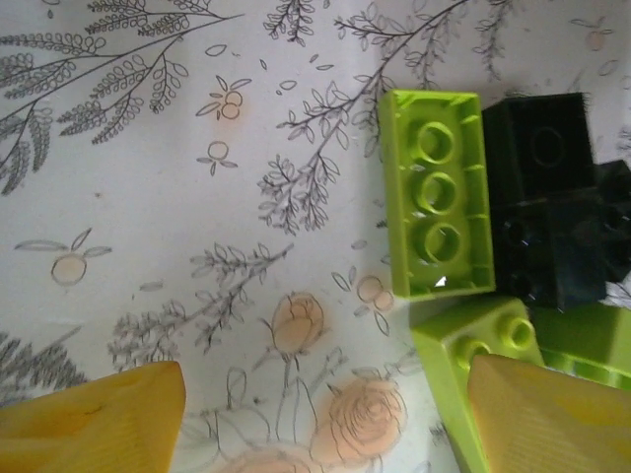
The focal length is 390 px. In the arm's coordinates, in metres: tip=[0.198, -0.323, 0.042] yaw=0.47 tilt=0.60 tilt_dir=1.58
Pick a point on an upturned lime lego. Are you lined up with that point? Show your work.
Upturned lime lego: pixel (439, 207)
Going straight down, the gripper lands at: (301, 355)
Offset right in the picture ≈ 0.041 m
Offset up in the picture ≈ 0.045 m
Picture right, in the arm's axes = (cos(yaw), sin(yaw)) = (cos(0.47), sin(0.47)) = (0.892, 0.453)
Picture up, in the arm's axes = (-sin(yaw), cos(yaw)) = (-0.453, 0.892)
Move = offset right × picture right + offset up × picture up = 0.041 × (0.892, 0.453) + 0.045 × (-0.453, 0.892) = (0.016, 0.059) m
New position = tip + move = (0.198, -0.323) + (0.016, 0.059) = (0.214, -0.264) m
Length of the move = √(0.016² + 0.059²) = 0.061 m
Lined up (within 0.02 m)? 0.061 ≥ 0.02, so no
